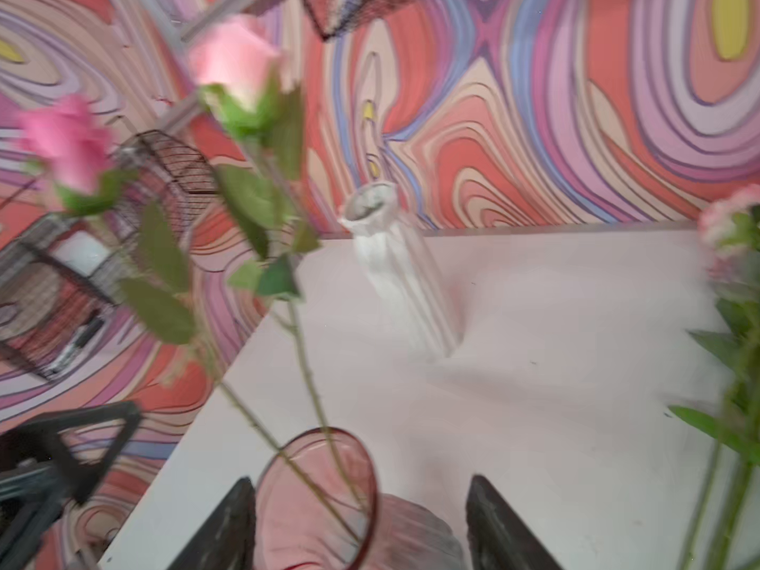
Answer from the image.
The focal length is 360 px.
Need depth of the white vase at [394, 255] from the camera. Answer in inches. Leave out the unit.
Answer: 15.4
aligned with the white vase at [394, 255] within 1 inch?
Answer: No
